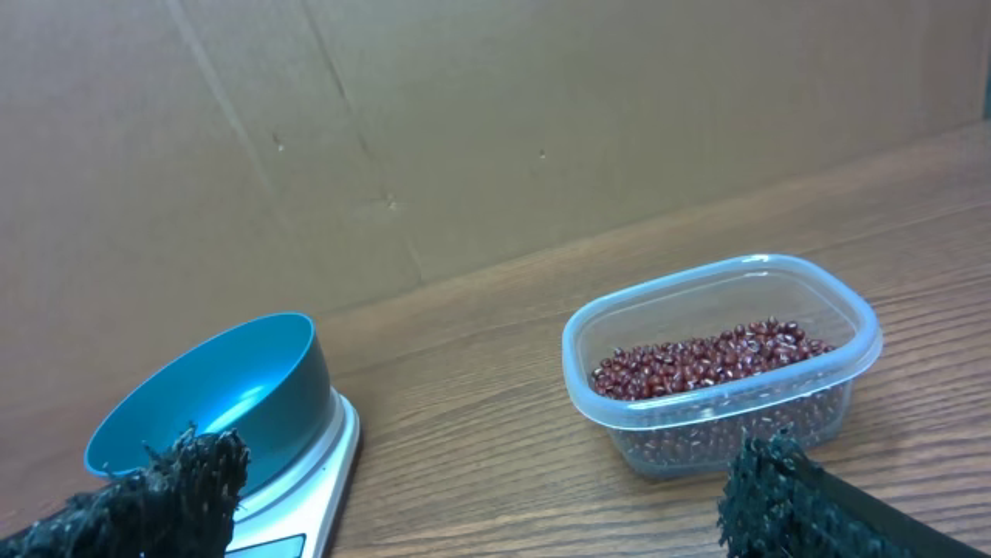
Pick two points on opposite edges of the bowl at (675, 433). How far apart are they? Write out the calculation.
Physical span ≈ 15.1 cm
Edges: (573, 402), (878, 325)
Span in pixels = √((878 - 573)² + (402 - 325)²) = 315 px
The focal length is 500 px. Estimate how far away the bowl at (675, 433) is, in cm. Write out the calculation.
Depth = focal length · physical span / span in pixels = 500 · 15.1 / 315 = 24.0 cm
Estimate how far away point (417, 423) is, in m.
0.414
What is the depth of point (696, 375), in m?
0.285
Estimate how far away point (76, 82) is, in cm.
57.5
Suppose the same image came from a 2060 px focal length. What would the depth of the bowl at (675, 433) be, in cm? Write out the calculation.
Depth = focal length · physical span / span in pixels = 2060 · 15.1 / 315 = 98.7 cm
